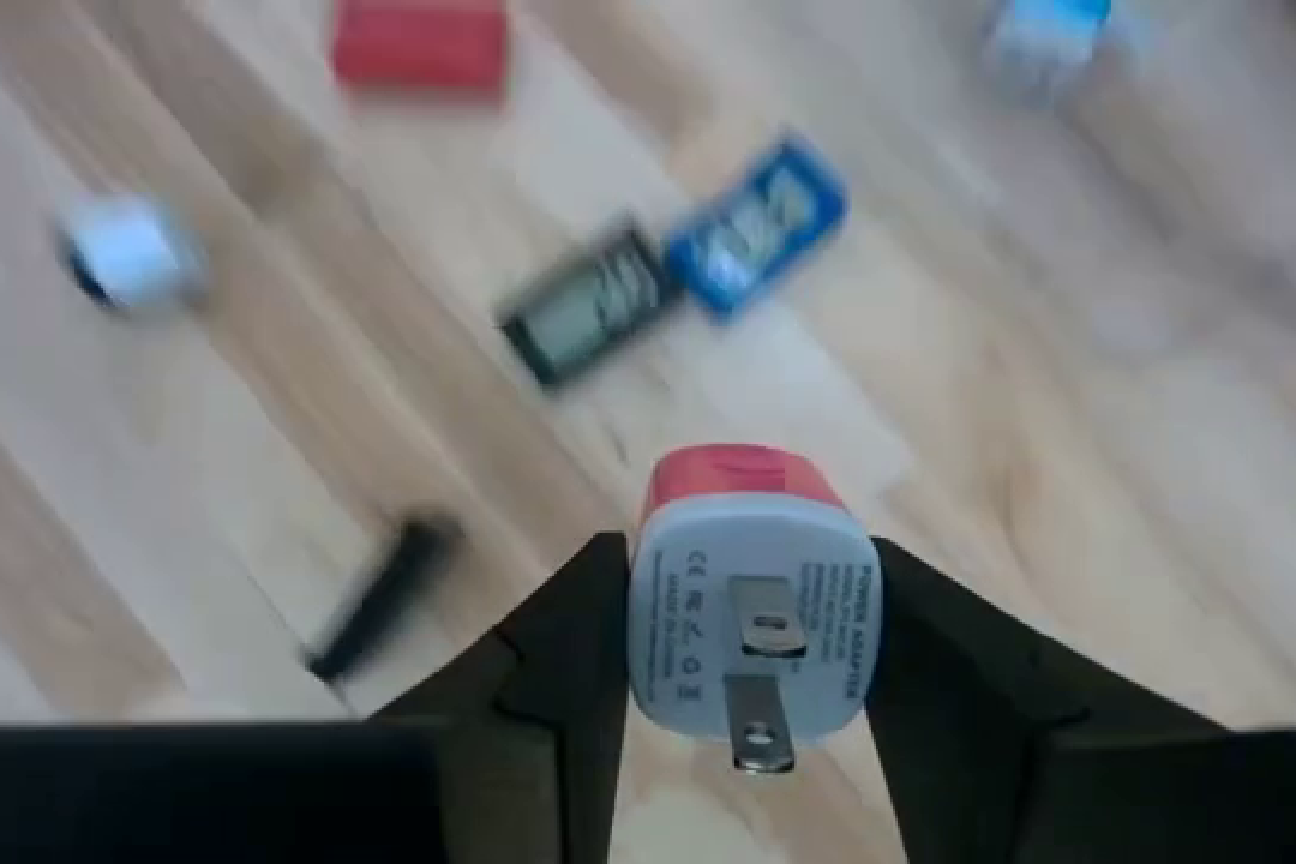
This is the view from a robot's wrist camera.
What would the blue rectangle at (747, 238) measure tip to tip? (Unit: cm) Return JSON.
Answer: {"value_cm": 7.1}
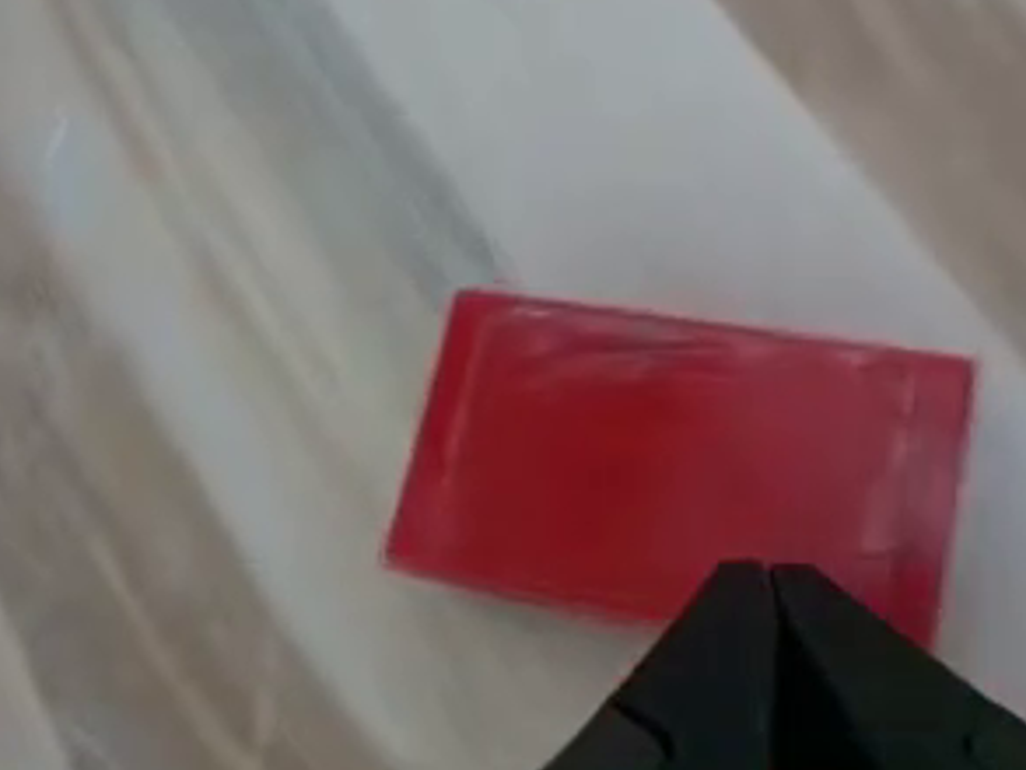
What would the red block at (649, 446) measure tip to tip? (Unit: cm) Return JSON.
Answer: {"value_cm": 6.2}
